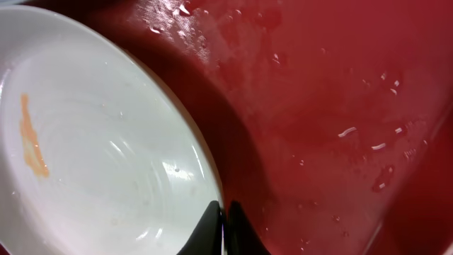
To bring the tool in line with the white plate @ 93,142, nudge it left.
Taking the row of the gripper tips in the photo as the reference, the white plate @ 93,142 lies above it.
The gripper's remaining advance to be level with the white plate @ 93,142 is 3cm.
